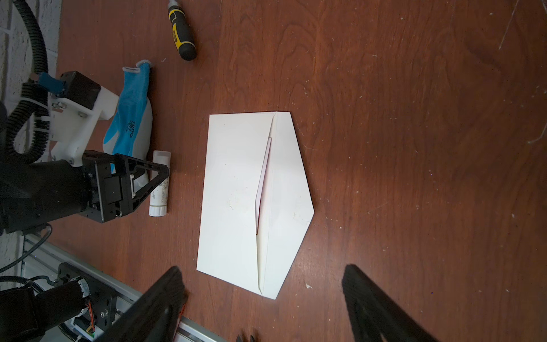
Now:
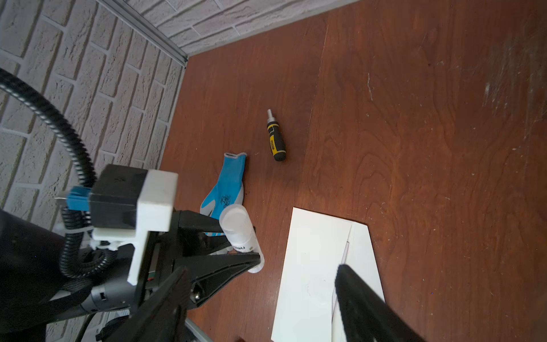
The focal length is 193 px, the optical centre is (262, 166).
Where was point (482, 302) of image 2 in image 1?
[406, 163]
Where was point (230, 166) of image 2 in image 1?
[132, 83]
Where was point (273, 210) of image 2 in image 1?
[187, 125]
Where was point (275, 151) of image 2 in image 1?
[179, 44]
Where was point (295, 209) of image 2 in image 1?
[212, 117]
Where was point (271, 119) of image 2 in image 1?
[172, 3]
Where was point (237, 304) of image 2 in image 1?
[159, 244]
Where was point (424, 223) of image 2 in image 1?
[350, 93]
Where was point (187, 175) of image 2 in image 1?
hidden
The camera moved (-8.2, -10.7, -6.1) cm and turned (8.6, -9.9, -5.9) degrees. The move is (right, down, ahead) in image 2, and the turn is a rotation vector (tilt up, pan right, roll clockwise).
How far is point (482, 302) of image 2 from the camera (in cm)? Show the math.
Match in image 1: (406, 163)
Lens distortion: small, but non-square pixels can throw off triangulation
Estimated depth: about 22.3 cm
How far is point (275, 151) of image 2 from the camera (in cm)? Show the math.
Match in image 1: (179, 44)
Lens distortion: small, but non-square pixels can throw off triangulation
Estimated depth: about 38.7 cm
